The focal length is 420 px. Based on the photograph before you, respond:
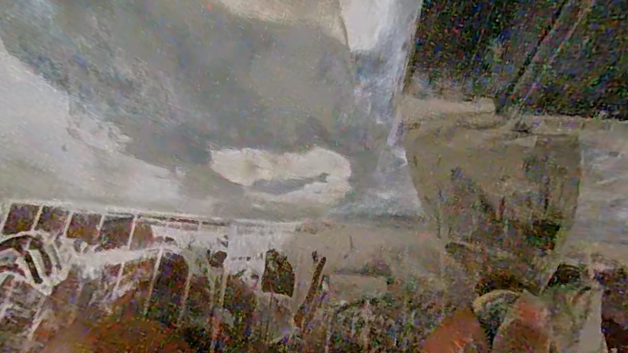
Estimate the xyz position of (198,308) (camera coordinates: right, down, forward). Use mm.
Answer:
(-120, 138, 435)

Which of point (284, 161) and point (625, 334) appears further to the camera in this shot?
point (625, 334)

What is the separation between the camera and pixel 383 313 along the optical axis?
42.6 cm

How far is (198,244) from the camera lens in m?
0.464

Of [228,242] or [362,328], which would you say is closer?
[362,328]

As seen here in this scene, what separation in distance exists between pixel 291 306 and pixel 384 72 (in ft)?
1.005

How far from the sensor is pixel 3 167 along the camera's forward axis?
0.476 m

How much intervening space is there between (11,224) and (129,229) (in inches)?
5.27

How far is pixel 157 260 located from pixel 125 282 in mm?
38

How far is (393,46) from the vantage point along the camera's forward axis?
0.186 meters

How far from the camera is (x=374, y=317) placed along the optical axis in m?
0.426

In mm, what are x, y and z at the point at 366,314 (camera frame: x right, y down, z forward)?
(54, 143, 429)

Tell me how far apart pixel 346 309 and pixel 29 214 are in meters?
0.376

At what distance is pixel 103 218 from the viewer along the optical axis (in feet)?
1.565

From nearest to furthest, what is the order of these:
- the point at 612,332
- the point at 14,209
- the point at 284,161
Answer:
1. the point at 284,161
2. the point at 612,332
3. the point at 14,209

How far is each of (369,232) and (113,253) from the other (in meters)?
0.285

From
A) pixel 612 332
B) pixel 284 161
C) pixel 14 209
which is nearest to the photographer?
pixel 284 161

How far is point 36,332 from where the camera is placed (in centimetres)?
43.5

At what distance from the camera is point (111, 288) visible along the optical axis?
1.468 feet

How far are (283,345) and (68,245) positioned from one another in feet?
0.869

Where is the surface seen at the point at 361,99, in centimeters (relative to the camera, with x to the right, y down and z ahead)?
(2.6, -4.2, 22.8)

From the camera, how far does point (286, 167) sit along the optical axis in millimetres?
323

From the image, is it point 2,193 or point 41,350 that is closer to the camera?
point 41,350
